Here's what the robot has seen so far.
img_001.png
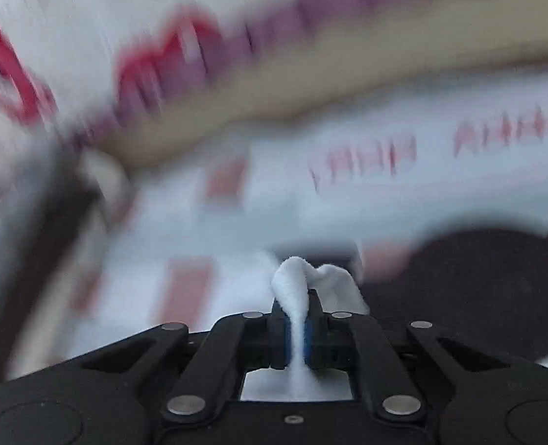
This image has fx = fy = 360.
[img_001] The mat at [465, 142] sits 243 mm from the camera.
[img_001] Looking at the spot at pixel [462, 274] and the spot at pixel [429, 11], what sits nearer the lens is the spot at pixel [462, 274].
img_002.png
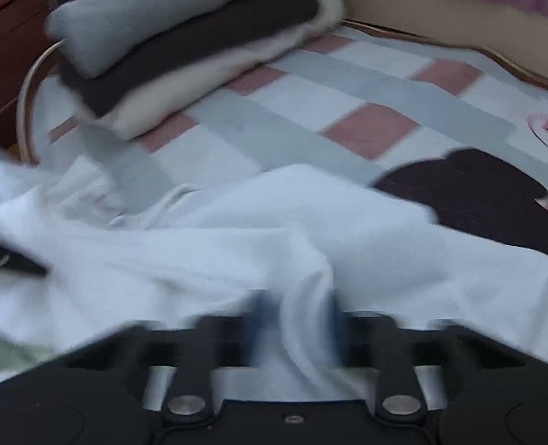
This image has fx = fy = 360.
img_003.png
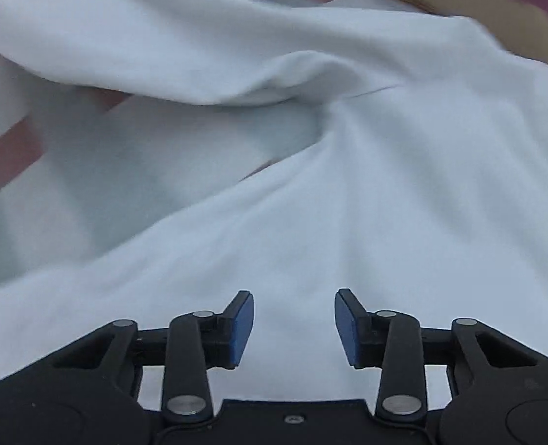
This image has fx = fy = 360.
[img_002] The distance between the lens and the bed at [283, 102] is 384 mm.
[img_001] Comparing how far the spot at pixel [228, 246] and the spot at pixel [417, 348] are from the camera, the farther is the spot at pixel [228, 246].
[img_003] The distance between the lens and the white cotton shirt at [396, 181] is 224 mm.
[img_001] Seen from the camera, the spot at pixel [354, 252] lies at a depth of 245 mm.
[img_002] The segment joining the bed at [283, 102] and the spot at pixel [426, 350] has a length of 347 mm.
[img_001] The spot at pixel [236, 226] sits 335 mm from the camera.
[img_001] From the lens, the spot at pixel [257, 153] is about 382 mm away.
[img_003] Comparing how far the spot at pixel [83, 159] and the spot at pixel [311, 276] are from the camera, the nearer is the spot at pixel [311, 276].
